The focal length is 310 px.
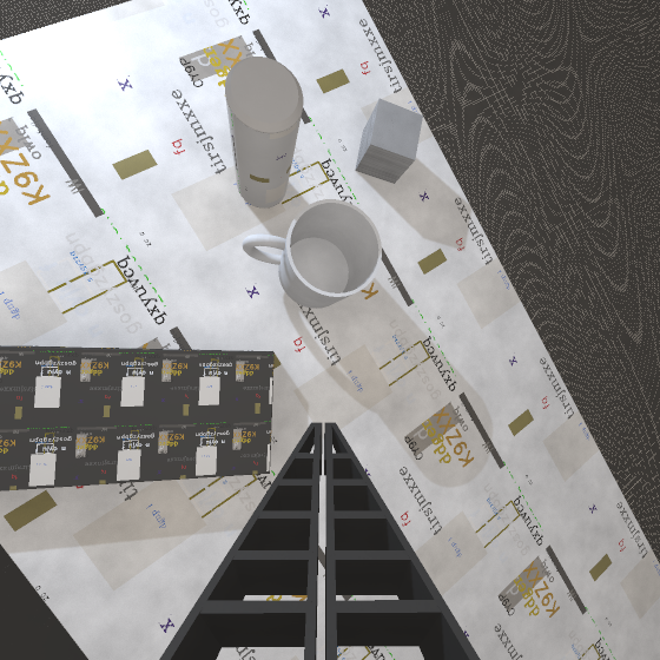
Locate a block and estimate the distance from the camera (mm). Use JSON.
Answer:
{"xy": [389, 142], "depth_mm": 322}

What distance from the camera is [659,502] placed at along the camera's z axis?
53.45 inches

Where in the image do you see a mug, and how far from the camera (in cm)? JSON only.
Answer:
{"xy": [323, 253], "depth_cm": 35.1}

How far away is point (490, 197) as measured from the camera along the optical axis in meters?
1.21

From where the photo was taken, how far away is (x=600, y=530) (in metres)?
0.43

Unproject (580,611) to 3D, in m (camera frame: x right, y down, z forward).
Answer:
(0.336, 0.377, 0.419)

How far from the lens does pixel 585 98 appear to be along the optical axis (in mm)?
1339

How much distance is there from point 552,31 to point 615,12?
39.5 centimetres

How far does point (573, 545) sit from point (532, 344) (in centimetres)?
27.6

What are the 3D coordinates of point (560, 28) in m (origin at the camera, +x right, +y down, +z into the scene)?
(0.974, -1.273, 1.321)

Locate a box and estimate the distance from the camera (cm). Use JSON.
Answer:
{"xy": [132, 415], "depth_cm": 27.9}

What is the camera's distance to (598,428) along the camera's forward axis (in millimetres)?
1294

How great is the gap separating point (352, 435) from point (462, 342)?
179 millimetres

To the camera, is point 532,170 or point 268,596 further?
point 532,170

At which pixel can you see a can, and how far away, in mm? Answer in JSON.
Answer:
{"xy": [263, 127], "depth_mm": 212}

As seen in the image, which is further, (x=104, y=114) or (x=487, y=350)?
(x=487, y=350)

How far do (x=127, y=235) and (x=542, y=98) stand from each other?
168.9 centimetres

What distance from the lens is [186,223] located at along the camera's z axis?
323 millimetres

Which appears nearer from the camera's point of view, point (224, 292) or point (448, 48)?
point (224, 292)

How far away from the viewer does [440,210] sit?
39.1 centimetres

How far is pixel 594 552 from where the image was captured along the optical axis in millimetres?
428
